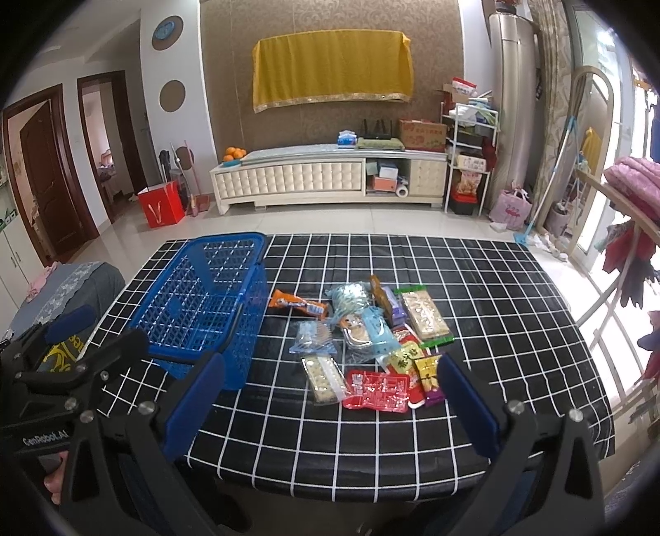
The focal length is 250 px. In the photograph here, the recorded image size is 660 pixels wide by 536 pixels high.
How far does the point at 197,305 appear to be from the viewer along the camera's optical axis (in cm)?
46.1

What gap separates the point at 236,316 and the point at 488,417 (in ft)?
0.907

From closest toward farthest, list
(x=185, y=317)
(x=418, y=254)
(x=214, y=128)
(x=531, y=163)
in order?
1. (x=185, y=317)
2. (x=418, y=254)
3. (x=531, y=163)
4. (x=214, y=128)

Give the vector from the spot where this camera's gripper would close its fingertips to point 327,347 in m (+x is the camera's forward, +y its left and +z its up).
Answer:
(0.238, 0.008, -0.064)

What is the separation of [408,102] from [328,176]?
0.882 meters

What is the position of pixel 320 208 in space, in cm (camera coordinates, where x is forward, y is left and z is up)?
(177.8, 8.0, 52.2)

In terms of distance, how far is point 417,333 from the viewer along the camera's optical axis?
0.396 meters

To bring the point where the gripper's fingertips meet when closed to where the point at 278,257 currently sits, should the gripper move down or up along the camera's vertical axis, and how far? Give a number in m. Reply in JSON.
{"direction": "up", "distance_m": 0.090}

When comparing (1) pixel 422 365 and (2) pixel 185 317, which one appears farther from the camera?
(2) pixel 185 317

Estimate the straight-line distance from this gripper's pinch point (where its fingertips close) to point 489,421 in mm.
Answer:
86

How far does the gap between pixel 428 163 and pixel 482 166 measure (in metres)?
0.395

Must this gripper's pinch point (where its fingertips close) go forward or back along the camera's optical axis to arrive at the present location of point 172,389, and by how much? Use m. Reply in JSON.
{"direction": "back", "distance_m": 0.057}

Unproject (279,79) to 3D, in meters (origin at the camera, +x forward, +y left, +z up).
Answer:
(1.377, 0.380, 1.460)

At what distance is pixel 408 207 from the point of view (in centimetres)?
173.7

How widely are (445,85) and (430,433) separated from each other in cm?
210.3

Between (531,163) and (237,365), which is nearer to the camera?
(237,365)

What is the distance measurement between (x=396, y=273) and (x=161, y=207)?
2.061 meters

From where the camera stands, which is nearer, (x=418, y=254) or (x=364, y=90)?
(x=418, y=254)

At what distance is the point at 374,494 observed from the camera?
21.5 cm

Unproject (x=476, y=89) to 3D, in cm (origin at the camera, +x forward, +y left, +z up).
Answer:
(123.3, -107.3, 141.8)

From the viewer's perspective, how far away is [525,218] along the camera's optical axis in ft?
4.700

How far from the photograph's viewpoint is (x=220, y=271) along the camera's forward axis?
19.09 inches

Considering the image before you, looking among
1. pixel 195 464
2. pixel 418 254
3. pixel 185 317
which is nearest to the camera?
pixel 195 464

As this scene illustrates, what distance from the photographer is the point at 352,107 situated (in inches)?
61.79

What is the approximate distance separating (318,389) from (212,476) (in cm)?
20.2

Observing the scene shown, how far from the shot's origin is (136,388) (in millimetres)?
319

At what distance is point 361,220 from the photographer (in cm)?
161.2
